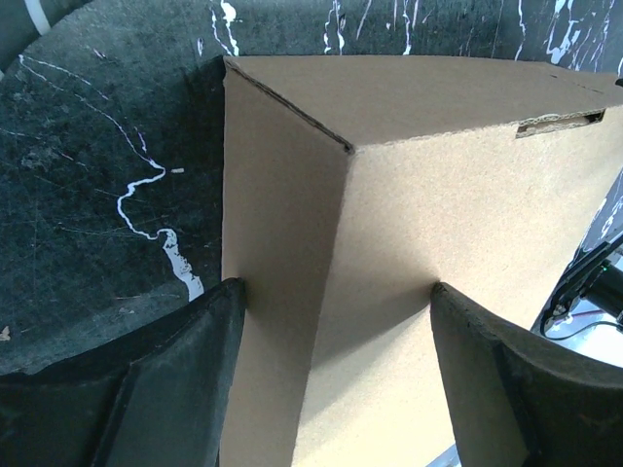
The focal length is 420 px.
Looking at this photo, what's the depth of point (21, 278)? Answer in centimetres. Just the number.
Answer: 12.3
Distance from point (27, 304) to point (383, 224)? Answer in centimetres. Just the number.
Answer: 10.6
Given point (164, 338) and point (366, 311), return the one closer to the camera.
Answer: point (164, 338)
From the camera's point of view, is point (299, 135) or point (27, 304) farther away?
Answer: point (27, 304)
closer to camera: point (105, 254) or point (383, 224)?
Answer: point (383, 224)
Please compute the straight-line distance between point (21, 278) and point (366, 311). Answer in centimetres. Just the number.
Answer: 9.8
